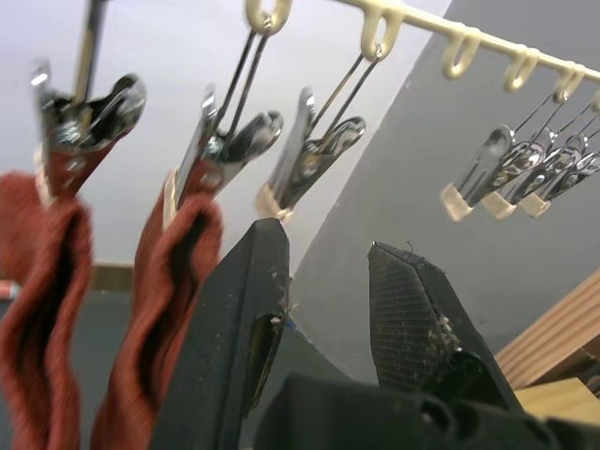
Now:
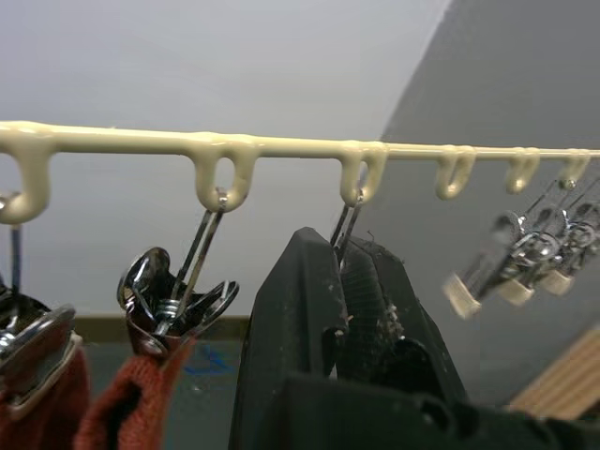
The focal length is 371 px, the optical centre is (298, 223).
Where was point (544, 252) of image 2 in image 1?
[532, 159]
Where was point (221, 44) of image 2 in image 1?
out of view
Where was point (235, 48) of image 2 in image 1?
out of view
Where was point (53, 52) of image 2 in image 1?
out of view
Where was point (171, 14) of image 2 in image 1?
out of view
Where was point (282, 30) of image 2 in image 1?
out of view
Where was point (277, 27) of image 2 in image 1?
out of view
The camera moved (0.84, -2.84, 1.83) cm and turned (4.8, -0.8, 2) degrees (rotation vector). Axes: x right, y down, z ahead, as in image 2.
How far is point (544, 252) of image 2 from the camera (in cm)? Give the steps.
Match in image 1: (532, 159)
Lens distortion: small
With the camera's turn undone = (532, 159) rotated by (-4.8, 0.8, -2) degrees = (535, 182)
Disparity in y = 182 - 252 = -70 px
Pixels from centre = 182 - 223 = -41 px
Depth = (focal length × move down - pixels from centre × move ahead) / disparity = (371 × (-2.84) - (-41) × 1.83) / (-70) = (-1053.64 - (-75.03)) / (-70) = -978.61 / (-70) = 14.0 cm
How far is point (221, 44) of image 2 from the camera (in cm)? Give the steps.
Match in image 1: out of view, so can't triangulate
Depth by eye ≈ 57.5 cm
